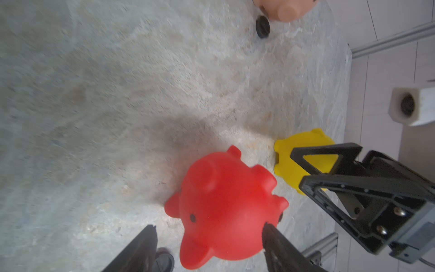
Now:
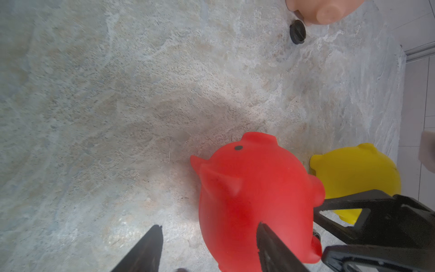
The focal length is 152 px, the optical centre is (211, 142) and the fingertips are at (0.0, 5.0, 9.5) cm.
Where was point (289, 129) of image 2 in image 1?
[257, 117]
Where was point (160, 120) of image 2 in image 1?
[133, 109]
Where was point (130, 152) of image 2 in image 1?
[103, 142]
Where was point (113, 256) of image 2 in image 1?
[93, 242]
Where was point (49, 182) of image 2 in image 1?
[14, 175]
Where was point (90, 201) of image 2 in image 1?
[64, 192]
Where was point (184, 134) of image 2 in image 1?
[159, 123]
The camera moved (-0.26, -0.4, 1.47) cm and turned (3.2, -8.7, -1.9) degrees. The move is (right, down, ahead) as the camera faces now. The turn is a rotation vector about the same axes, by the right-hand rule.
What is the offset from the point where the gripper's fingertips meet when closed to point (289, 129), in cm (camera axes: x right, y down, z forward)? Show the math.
Same point in image 1: (257, 117)
Lens distortion: small
Without the rotation = (257, 117) rotated by (-3.2, 8.7, 1.9) degrees = (284, 126)
Parallax in x = 284 - 289 = -5 px, too small to triangulate
Depth by eye ~ 25.3 cm
Right of the camera ~ 13.2 cm
Down from the camera ~ -2.0 cm
From the fingertips = (right, down, depth) - fingertips = (13.2, -2.0, 25.3) - (0.0, 5.0, 9.5) = (13.2, -7.0, 15.8) cm
Is that point where the fingertips would close? no
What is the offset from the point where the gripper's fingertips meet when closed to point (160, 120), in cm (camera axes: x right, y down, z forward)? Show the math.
Same point in image 1: (133, 109)
Lens distortion: small
Without the rotation = (133, 109) rotated by (-3.2, 8.7, 1.9) degrees = (162, 118)
Parallax in x = 162 - 160 = 2 px, too small to triangulate
Depth by eye ~ 15.7 cm
Right of the camera = (x - centre x) * depth / focal length = (160 - 211) * 15.7 / 152 = -5.3 cm
Down from the camera = (y - centre y) * depth / focal length = (120 - 142) * 15.7 / 152 = -2.3 cm
From the fingertips = (right, down, depth) - fingertips = (-5.3, -2.3, 15.7) - (0.0, 5.0, 9.5) = (-5.3, -7.3, 6.2) cm
Is that point where the fingertips would close? no
